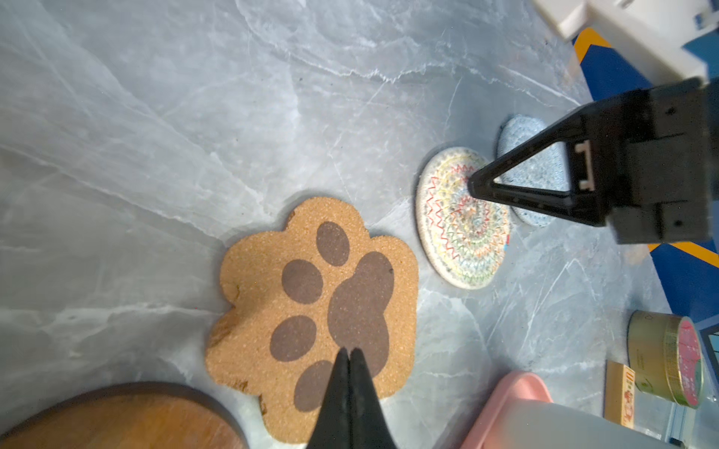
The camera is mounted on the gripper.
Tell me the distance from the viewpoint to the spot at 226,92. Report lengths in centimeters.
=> It's roughly 13.4 cm from the lens.
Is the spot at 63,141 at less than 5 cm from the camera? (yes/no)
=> no
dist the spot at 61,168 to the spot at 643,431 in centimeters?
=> Around 58.7 cm, point to point.
